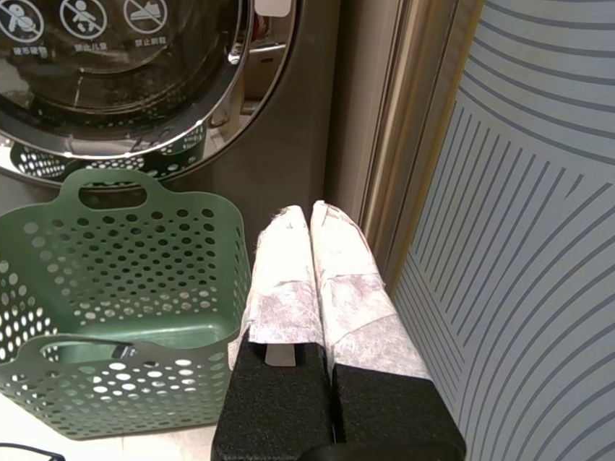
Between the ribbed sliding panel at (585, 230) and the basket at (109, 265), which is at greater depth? Looks like the basket.
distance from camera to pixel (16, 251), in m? Roughly 0.678m.
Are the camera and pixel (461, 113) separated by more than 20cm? Yes.
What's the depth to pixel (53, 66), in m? The depth is 0.571m.
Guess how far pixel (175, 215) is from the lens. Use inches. Looks like 28.2in.
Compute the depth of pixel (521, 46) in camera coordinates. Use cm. Around 27.8cm.
